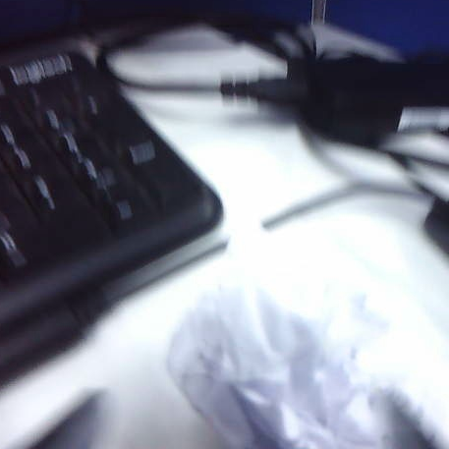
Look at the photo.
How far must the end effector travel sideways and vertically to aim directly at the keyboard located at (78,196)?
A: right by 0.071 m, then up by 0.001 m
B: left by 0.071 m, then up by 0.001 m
B
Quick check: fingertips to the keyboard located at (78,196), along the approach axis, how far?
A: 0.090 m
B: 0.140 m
A
